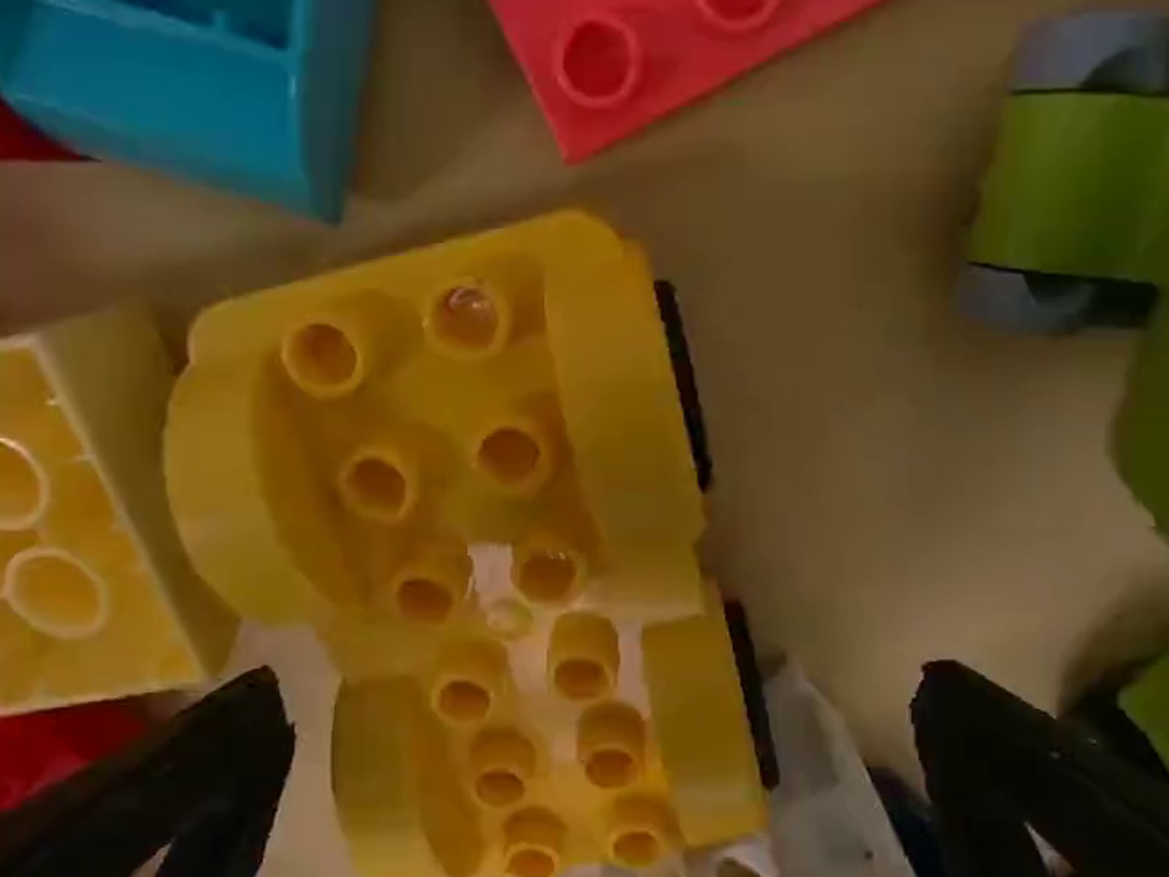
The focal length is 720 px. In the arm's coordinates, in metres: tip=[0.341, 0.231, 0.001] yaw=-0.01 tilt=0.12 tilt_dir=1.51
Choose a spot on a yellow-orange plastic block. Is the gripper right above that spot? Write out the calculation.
Yellow-orange plastic block: at (106, 611)
Spot straight below the gripper: (603, 702)
Error right in the image ≈ -0.066 m
Error up in the image ≈ 0.012 m
Image right, in the arm's axes = (cos(yaw), sin(yaw)) = (cos(-0.01), sin(-0.01)) = (1.000, -0.010)
Image up, in the arm's axes = (-sin(yaw), cos(yaw)) = (0.010, 1.000)
Move = error right · image right + error up · image up = -0.066 · (1.000, -0.010) + 0.012 · (0.010, 1.000) = (-0.066, 0.013) m
Target = tip + move = (0.341, 0.231) + (-0.066, 0.013) = (0.275, 0.244) m
Distance to move = √((-0.066)² + 0.013²) = 0.067 m
Lined up (within 0.02 m)? 0.067 ≥ 0.02, so no
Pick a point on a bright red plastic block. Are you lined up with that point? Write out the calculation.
Bright red plastic block: at (610, 64)
Spot straight below the gripper: (603, 702)
Error right in the image ≈ 0.001 m
Error up in the image ≈ 0.078 m
Image right, in the arm's axes = (cos(yaw), sin(yaw)) = (cos(-0.01), sin(-0.01)) = (1.000, -0.010)
Image up, in the arm's axes = (-sin(yaw), cos(yaw)) = (0.010, 1.000)
Move = error right · image right + error up · image up = 0.001 · (1.000, -0.010) + 0.078 · (0.010, 1.000) = (0.002, 0.078) m
Target = tip + move = (0.341, 0.231) + (0.002, 0.078) = (0.343, 0.309) m
Distance to move = √(0.002² + 0.078²) = 0.078 m
Lined up (within 0.02 m)? 0.078 ≥ 0.02, so no
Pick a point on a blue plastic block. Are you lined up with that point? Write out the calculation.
Blue plastic block: at (221, 92)
Spot straight below the gripper: (603, 702)
Error right in the image ≈ -0.039 m
Error up in the image ≈ 0.075 m
Image right, in the arm's axes = (cos(yaw), sin(yaw)) = (cos(-0.01), sin(-0.01)) = (1.000, -0.010)
Image up, in the arm's axes = (-sin(yaw), cos(yaw)) = (0.010, 1.000)
Move = error right · image right + error up · image up = -0.039 · (1.000, -0.010) + 0.075 · (0.010, 1.000) = (-0.038, 0.075) m
Target = tip + move = (0.341, 0.231) + (-0.038, 0.075) = (0.303, 0.306) m
Distance to move = √((-0.038)² + 0.075²) = 0.084 m
Lined up (within 0.02 m)? 0.084 ≥ 0.02, so no
